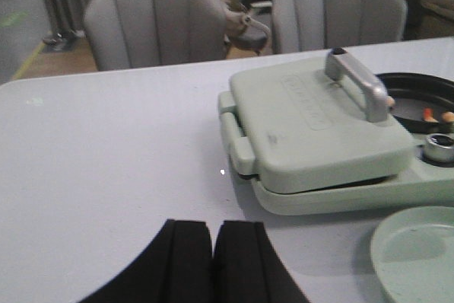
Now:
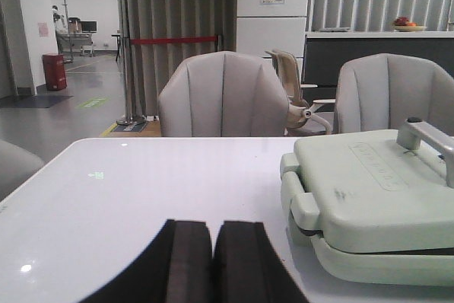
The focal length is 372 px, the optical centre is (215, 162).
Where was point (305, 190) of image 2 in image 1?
[242, 133]
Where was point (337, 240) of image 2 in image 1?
[271, 183]
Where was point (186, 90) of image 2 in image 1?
[114, 8]
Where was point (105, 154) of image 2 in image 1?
[34, 99]
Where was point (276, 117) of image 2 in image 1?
[214, 32]
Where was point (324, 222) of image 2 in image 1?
[259, 167]
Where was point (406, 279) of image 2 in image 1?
[331, 207]
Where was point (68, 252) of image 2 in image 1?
[15, 220]
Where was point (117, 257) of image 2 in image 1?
[67, 218]
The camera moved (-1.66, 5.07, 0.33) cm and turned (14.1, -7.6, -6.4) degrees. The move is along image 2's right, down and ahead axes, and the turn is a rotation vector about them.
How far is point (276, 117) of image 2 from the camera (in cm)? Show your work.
In image 1: (214, 32)
Lens distortion: small
With the camera's turn undone = (214, 32) rotated by (-14.1, 7.6, 6.4) degrees = (271, 131)
Disparity in y = 131 - 117 = 14 px
Pixels from centre = 131 - 162 = -31 px
Depth = (focal length * move down - pixels from centre * move ahead) / disparity = (372 * 5.07 - (-31) * 0.33) / 14 = (1886.04 - (-10.23)) / 14 = 1896.27 / 14 = 135.4 cm
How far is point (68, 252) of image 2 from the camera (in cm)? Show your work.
In image 1: (15, 220)
Lens distortion: small
With the camera's turn undone = (15, 220) rotated by (-14.1, 7.6, 6.4) degrees = (55, 292)
Disparity in y = 292 - 252 = 40 px
Pixels from centre = 292 - 162 = 130 px
Depth = (focal length * move down - pixels from centre * move ahead) / disparity = (372 * 5.07 - 130 * 0.33) / 40 = (1886.04 - 42.9) / 40 = 1843.14 / 40 = 46.1 cm
